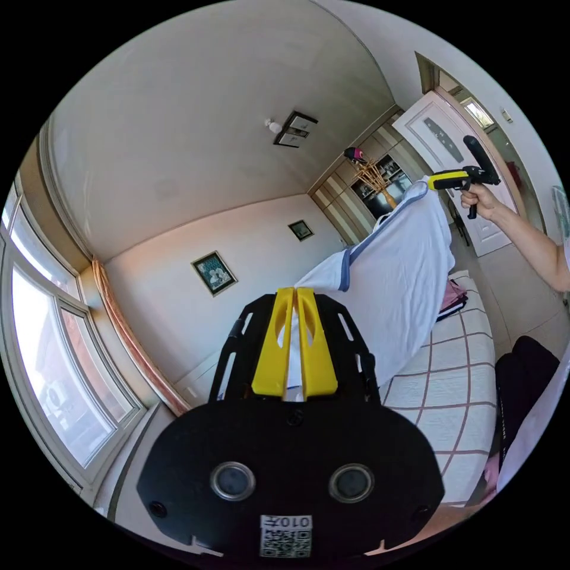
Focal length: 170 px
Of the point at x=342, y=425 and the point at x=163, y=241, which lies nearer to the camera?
point at x=342, y=425
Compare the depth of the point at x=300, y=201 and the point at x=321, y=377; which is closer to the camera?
point at x=321, y=377
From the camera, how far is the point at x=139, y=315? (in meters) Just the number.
1.77
